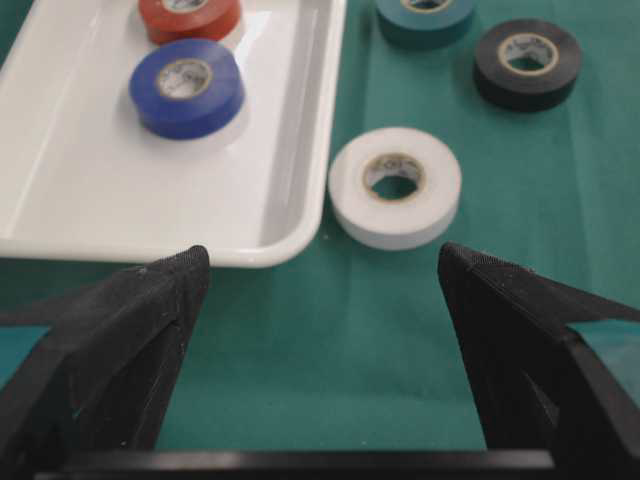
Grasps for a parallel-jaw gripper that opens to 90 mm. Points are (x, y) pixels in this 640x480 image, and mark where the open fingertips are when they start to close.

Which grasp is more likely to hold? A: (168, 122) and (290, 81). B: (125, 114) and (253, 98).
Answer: B

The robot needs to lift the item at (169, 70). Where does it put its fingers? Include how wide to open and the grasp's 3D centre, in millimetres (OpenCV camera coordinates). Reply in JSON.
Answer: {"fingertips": [[127, 116], [251, 72]], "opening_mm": 90, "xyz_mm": [-84, -96, 436]}

